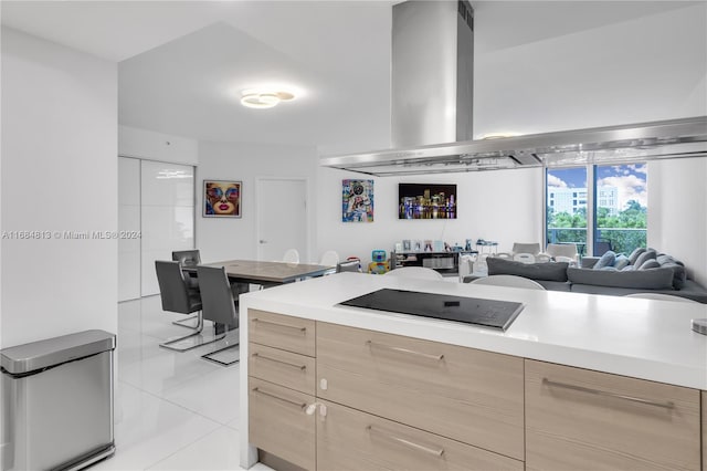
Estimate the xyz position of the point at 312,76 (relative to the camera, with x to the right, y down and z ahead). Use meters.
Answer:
(-0.40, -1.52, 3.69)

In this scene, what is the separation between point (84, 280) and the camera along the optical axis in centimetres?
213

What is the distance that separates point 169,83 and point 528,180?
24.7ft

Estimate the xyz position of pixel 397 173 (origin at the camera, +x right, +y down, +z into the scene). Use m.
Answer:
(0.26, -0.37, 2.26)

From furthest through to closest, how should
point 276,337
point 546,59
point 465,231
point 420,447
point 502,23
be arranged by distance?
point 465,231
point 546,59
point 502,23
point 276,337
point 420,447

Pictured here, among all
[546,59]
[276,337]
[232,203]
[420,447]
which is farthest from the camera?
[232,203]

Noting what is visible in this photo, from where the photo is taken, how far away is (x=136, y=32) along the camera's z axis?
76.9 inches

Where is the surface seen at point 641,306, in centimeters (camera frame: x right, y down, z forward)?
(119, 29, 159)

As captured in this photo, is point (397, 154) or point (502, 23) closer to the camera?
point (397, 154)

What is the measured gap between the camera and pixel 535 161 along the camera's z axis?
1.75 meters

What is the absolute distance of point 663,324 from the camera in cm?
132

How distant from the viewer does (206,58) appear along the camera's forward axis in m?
3.23

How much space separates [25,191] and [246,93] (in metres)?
2.61

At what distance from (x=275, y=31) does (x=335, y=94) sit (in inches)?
82.1

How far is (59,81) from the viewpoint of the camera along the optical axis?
201cm

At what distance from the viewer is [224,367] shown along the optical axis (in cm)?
313

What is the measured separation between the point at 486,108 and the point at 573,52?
148cm

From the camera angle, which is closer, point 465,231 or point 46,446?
point 46,446

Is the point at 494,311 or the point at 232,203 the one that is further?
the point at 232,203

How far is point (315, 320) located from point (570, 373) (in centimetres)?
92

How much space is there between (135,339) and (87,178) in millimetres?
2283

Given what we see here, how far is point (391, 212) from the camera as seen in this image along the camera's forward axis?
8117 mm

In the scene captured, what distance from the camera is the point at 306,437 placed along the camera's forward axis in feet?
5.34
